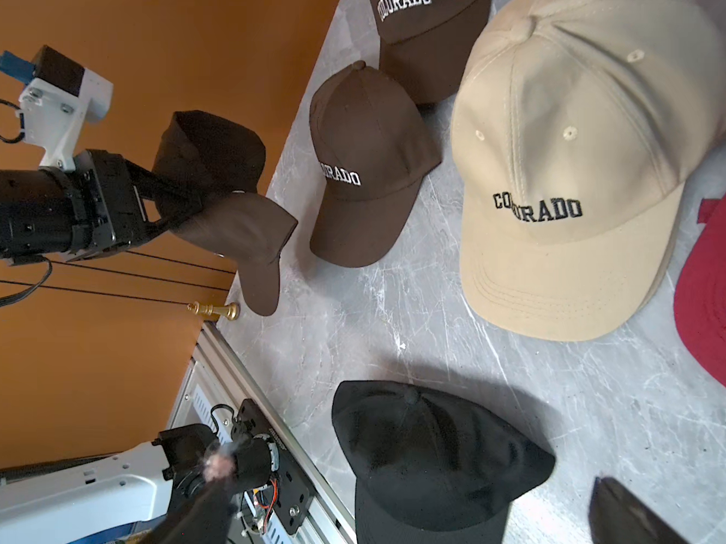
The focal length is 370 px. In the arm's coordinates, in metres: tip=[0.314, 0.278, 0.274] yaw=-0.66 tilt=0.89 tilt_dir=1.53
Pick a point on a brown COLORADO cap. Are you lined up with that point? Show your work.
Brown COLORADO cap: at (211, 153)
Spot straight below the gripper: (597, 420)
Gap right in the image ≈ -0.317 m
Gap up in the image ≈ 0.245 m
Image right, in the arm's axes = (cos(yaw), sin(yaw)) = (cos(-0.66), sin(-0.66)) = (0.790, -0.613)
Image up, in the arm's axes = (-sin(yaw), cos(yaw)) = (0.613, 0.790)
Move = gap right * image right + gap up * image up = -0.317 * (0.790, -0.613) + 0.245 * (0.613, 0.790) = (-0.100, 0.388) m
Goal = tip + move = (0.314, 0.278) + (-0.100, 0.388) = (0.214, 0.666) m
Length of the move = sqrt((-0.100)^2 + 0.388^2) = 0.401 m
Lined up (within 0.02 m)? 0.401 >= 0.02, so no
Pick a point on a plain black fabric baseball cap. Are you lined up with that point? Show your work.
Plain black fabric baseball cap: at (441, 463)
Spot straight below the gripper: (597, 420)
Gap right in the image ≈ -0.107 m
Gap up in the image ≈ -0.032 m
Image right, in the arm's axes = (cos(yaw), sin(yaw)) = (cos(-0.66), sin(-0.66)) = (0.790, -0.613)
Image up, in the arm's axes = (-sin(yaw), cos(yaw)) = (0.613, 0.790)
Move = gap right * image right + gap up * image up = -0.107 * (0.790, -0.613) + (-0.032) * (0.613, 0.790) = (-0.104, 0.040) m
Goal = tip + move = (0.314, 0.278) + (-0.104, 0.040) = (0.210, 0.318) m
Length of the move = sqrt((-0.104)^2 + 0.040^2) = 0.111 m
Lined up (within 0.02 m)? 0.111 >= 0.02, so no
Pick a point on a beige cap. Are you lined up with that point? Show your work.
Beige cap: at (601, 95)
Spot straight below the gripper: (597, 420)
Gap right in the image ≈ 0.039 m
Gap up in the image ≈ 0.194 m
Image right, in the arm's axes = (cos(yaw), sin(yaw)) = (cos(-0.66), sin(-0.66)) = (0.790, -0.613)
Image up, in the arm's axes = (-sin(yaw), cos(yaw)) = (0.613, 0.790)
Move = gap right * image right + gap up * image up = 0.039 * (0.790, -0.613) + 0.194 * (0.613, 0.790) = (0.150, 0.129) m
Goal = tip + move = (0.314, 0.278) + (0.150, 0.129) = (0.464, 0.407) m
Length of the move = sqrt(0.150^2 + 0.129^2) = 0.198 m
Lined up (within 0.02 m)? 0.198 >= 0.02, so no
